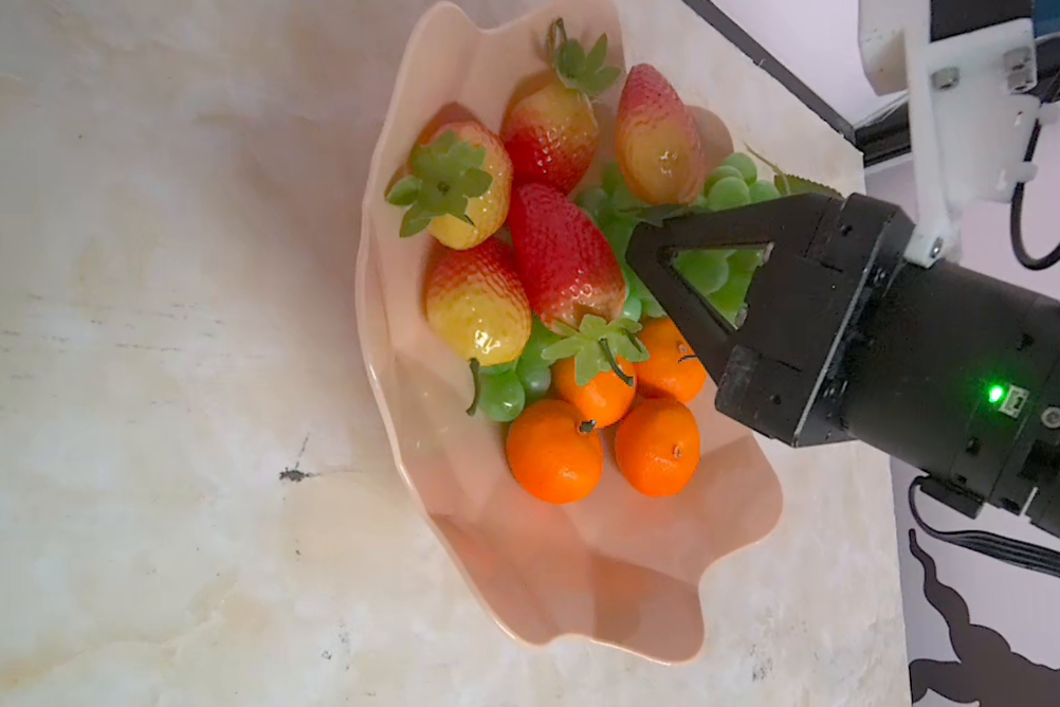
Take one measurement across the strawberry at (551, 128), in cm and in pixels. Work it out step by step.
Physical span ~ 5.4 cm
Endpoints: (536, 181), (578, 42)
Apparent span = sqrt((578 - 536)**2 + (181 - 42)**2) = 145 px
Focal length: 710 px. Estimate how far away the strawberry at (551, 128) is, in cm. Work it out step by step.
Depth = focal length * physical span / apparent span = 710 * 5.4 / 145 = 26.4 cm
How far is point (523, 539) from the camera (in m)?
0.279
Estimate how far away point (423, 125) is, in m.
0.237
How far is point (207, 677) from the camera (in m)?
0.214
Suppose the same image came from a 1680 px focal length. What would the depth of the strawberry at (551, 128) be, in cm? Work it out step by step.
Depth = focal length * physical span / apparent span = 1680 * 5.4 / 145 = 62.6 cm
